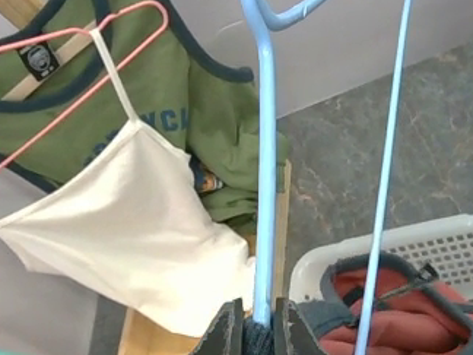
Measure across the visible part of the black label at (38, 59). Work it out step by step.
Actual size ≈ 3.6 cm
Endpoints: (28, 45), (49, 73)
Apparent size = √((49 - 28)² + (73 - 45)²) = 35 px
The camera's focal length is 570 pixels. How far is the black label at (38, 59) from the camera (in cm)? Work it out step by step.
Depth = focal length · actual size / apparent size = 570 · 3.6 / 35 = 58.6 cm
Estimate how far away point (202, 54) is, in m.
0.66
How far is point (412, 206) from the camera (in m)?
0.75
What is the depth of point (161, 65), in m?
0.64
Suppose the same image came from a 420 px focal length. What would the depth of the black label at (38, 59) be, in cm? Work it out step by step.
Depth = focal length · actual size / apparent size = 420 · 3.6 / 35 = 43.2 cm
